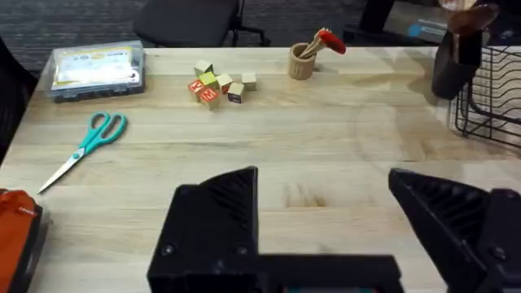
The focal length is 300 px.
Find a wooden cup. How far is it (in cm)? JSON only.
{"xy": [301, 66], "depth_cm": 64.6}
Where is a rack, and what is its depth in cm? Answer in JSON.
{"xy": [485, 106], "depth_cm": 64.7}
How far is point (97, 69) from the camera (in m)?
0.651
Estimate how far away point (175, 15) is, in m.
1.323
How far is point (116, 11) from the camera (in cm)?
201.5
